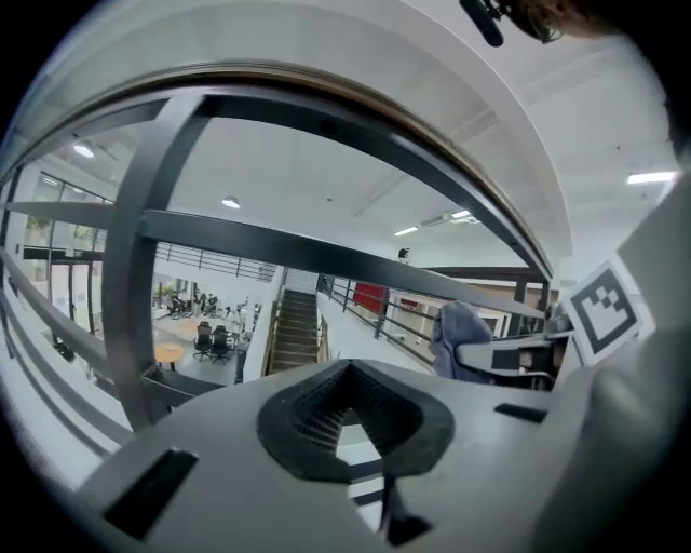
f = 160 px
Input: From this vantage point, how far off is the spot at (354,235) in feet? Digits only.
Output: 23.6
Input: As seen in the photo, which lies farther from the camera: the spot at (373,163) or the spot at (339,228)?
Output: spot at (339,228)
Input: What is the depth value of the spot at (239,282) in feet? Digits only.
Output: 18.8
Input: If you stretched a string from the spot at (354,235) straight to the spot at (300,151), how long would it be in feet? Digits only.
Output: 13.6
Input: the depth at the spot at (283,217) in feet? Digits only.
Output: 20.1
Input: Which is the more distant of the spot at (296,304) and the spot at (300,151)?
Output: spot at (296,304)
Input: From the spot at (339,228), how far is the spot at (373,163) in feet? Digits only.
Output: 11.4
